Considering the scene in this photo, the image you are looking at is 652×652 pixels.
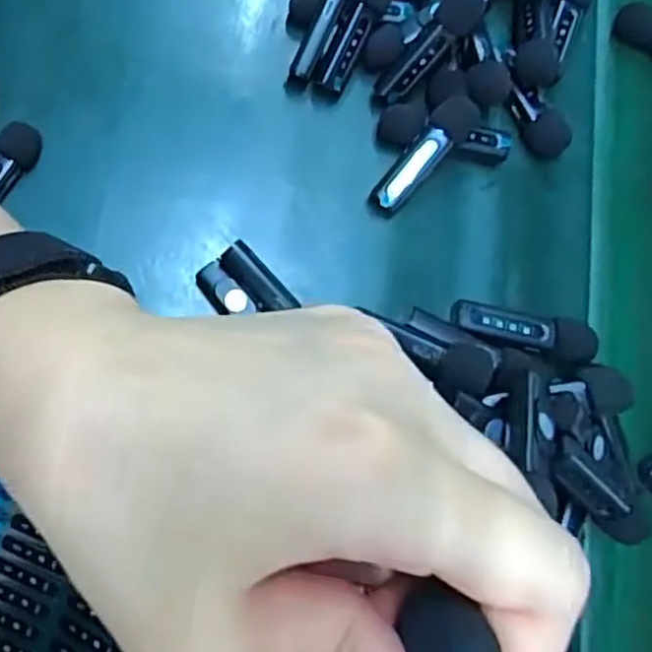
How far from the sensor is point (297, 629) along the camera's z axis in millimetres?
130

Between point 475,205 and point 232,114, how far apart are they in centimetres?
13.3

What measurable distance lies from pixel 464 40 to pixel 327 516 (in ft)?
1.018

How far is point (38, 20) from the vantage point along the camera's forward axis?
32.2cm

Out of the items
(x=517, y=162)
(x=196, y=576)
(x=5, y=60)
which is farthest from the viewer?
(x=517, y=162)

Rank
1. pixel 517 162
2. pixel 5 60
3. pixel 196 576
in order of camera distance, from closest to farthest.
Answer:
1. pixel 196 576
2. pixel 5 60
3. pixel 517 162

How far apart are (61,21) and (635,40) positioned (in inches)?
12.60

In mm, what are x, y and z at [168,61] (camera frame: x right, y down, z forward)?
(-83, -142, 336)

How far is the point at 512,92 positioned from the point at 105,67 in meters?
0.212

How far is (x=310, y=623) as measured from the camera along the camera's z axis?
131 mm

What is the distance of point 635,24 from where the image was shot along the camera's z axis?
0.389 metres

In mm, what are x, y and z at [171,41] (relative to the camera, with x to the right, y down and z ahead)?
(-82, -153, 338)

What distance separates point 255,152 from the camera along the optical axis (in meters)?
0.347

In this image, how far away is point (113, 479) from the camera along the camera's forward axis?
115mm

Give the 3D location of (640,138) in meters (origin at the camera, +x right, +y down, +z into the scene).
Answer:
(0.190, -0.120, 0.449)

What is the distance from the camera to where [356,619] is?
13.5 centimetres

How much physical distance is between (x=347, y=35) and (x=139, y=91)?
112 mm

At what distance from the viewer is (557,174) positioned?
0.373 meters

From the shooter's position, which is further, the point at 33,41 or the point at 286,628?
the point at 33,41

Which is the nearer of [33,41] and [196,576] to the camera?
[196,576]

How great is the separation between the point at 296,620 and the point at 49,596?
0.671ft

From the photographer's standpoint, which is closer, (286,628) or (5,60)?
(286,628)

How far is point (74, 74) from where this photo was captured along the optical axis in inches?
12.78
